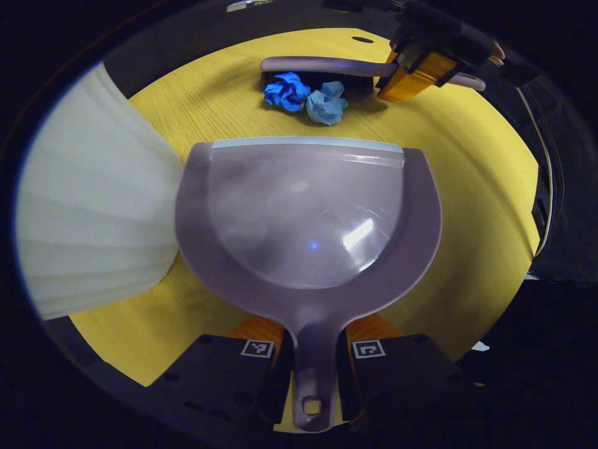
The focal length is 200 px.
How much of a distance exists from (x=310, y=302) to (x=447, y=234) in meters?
0.153

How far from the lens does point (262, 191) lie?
0.142 metres

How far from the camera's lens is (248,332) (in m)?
0.091

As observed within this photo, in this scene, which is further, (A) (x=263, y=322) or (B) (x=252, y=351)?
(A) (x=263, y=322)

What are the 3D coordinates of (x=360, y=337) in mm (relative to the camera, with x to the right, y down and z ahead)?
(30, 65, 82)

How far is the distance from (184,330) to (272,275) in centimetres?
12.4

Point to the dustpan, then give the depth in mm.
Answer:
(306, 217), 141 mm

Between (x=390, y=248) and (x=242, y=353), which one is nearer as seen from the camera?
(x=242, y=353)

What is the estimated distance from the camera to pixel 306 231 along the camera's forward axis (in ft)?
0.459

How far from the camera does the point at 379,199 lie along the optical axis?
5.60 inches

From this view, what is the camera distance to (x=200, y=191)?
13.6cm

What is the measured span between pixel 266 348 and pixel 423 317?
0.174 meters

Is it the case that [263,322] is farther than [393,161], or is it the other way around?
[393,161]

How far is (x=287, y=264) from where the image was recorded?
0.136 meters

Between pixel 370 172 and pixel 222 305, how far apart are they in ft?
0.570

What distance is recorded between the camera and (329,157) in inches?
5.58

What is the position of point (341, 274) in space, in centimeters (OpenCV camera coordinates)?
(2.9, 4.0, 13.3)

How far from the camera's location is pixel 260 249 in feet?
0.452
